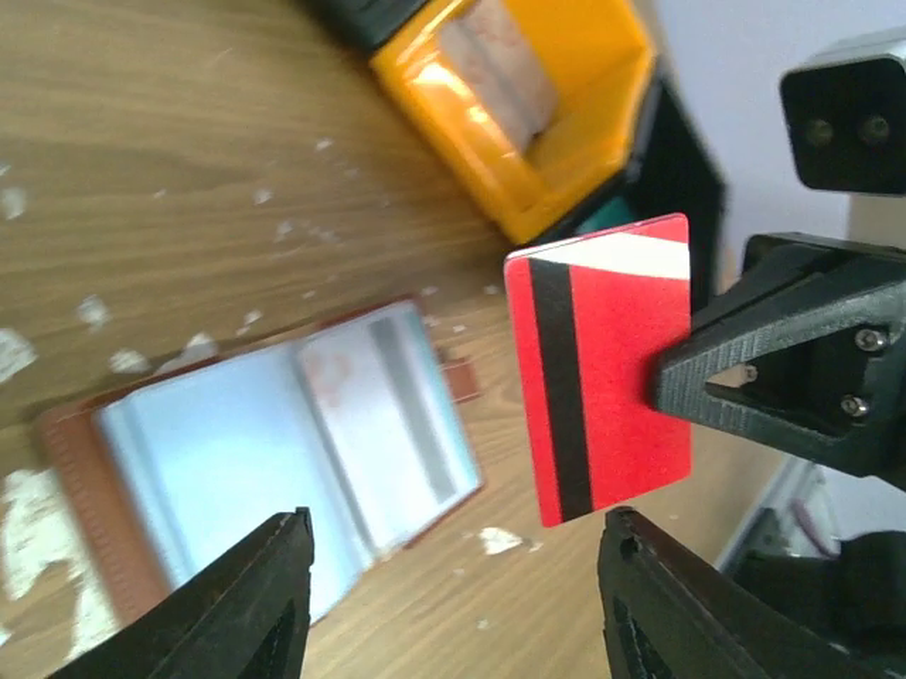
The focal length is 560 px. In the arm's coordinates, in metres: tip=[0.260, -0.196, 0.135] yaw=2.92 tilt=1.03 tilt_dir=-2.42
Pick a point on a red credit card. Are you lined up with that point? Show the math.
Red credit card: at (599, 300)
Going straight down, the gripper lands at: (201, 540)
Error right in the picture ≈ 0.055 m
Error up in the picture ≈ 0.061 m
Picture right, in the arm's axes = (cos(yaw), sin(yaw)) = (cos(2.92), sin(2.92)) = (-0.976, 0.220)
Picture up, in the arm's axes = (-sin(yaw), cos(yaw)) = (-0.220, -0.976)
Move = error right · picture right + error up · picture up = 0.055 · (-0.976, 0.220) + 0.061 · (-0.220, -0.976) = (-0.067, -0.047) m
Goal = tip + move = (0.260, -0.196) + (-0.067, -0.047) = (0.193, -0.243) m
Distance to move = √((-0.067)² + (-0.047)²) = 0.082 m
Lined up (within 0.02 m)? 0.082 ≥ 0.02, so no
